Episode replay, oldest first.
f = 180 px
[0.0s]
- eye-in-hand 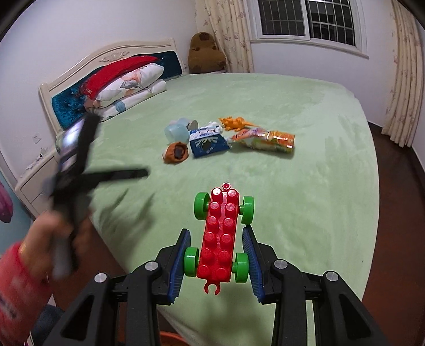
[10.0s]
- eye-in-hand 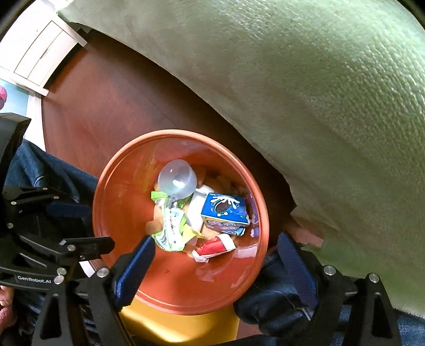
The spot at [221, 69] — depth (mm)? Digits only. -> 115
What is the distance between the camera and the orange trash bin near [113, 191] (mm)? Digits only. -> 230
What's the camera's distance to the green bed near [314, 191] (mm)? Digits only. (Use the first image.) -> 251
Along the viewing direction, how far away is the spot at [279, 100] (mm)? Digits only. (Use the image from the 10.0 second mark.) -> 92
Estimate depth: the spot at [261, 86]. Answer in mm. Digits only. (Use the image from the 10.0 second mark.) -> 95
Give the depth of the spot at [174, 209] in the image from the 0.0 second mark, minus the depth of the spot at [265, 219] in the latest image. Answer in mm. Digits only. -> 124
